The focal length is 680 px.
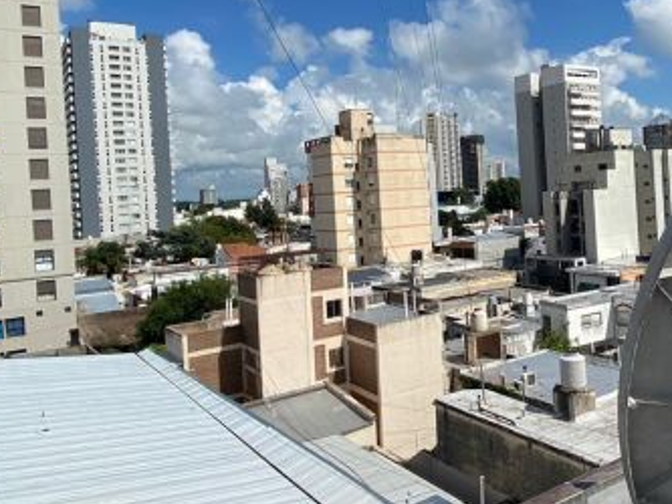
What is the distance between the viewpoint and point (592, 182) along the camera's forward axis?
4889 centimetres

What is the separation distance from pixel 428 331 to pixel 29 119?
2291 centimetres

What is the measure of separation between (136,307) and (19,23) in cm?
1534

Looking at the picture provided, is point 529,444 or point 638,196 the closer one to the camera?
point 529,444

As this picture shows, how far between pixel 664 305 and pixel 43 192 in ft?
116

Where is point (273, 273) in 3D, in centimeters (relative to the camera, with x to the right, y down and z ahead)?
(-174, 60, 2245)

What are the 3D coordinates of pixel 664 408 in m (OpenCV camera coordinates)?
(1.20, 0.57, 2.32)

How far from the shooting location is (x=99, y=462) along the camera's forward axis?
11830mm

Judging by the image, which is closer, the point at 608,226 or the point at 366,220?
the point at 608,226

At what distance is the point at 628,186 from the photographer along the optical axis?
46.5 meters

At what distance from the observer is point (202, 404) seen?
14.9m

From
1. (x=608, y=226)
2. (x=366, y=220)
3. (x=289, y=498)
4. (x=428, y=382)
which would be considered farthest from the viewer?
(x=366, y=220)

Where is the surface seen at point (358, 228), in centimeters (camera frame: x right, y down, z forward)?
(221, -197, 5464)

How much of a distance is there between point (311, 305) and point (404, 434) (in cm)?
510

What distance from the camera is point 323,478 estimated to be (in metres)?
10.4

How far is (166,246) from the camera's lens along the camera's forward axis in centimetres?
7903

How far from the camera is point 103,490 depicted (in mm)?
10574

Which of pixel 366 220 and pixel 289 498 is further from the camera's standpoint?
pixel 366 220

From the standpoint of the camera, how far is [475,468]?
1384 cm

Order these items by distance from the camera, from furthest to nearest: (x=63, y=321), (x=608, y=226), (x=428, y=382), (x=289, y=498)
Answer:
(x=608, y=226)
(x=63, y=321)
(x=428, y=382)
(x=289, y=498)

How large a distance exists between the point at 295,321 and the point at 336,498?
1310cm

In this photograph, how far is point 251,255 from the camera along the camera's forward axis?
48.5 metres

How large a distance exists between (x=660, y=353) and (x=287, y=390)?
67.4ft
